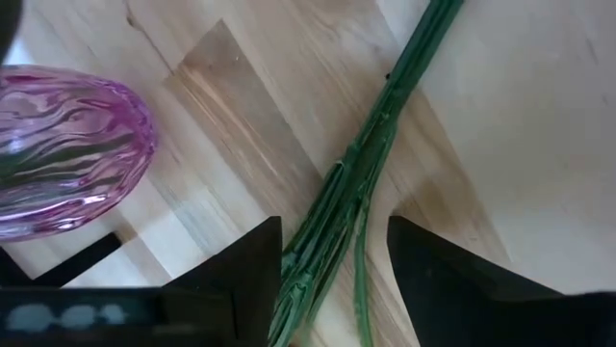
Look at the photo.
1. Give the distance from the end effector fingertips to the pink vase located at <66, 145>. I need it in cm. Reply in plain English.
Close to 9.1 cm.
